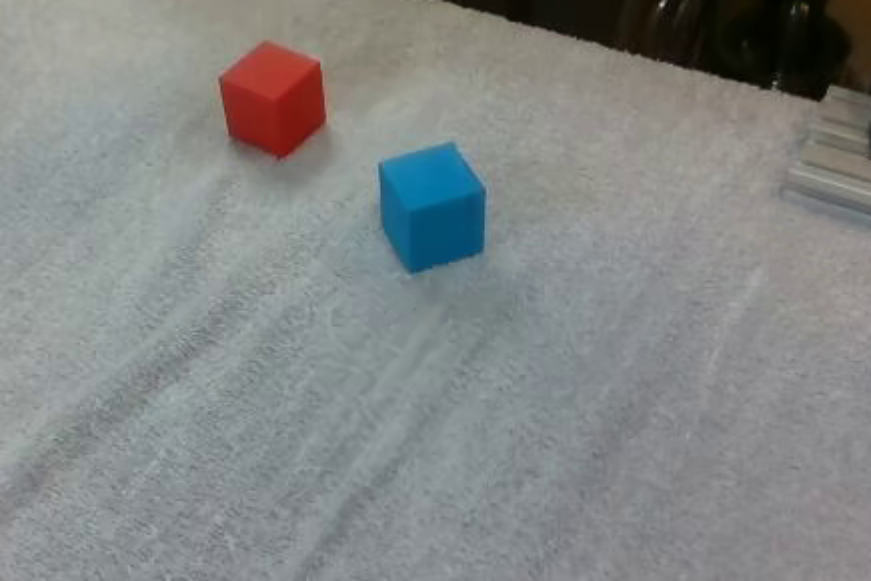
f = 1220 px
Question: If the arm picks up objects in order from the left of the image to the right, which does it grab first, the red cube near (273, 93) or the blue cube near (433, 195)?
Answer: The red cube

Question: If the image is given a quarter turn clockwise, would the blue cube near (433, 195) end up above or below the red cube near (273, 93)?
Answer: Below

Question: Starting a slow downward pan at the top of the picture, which would a viewer see before the other: the blue cube near (433, 195) or the red cube near (273, 93)?
Answer: The red cube

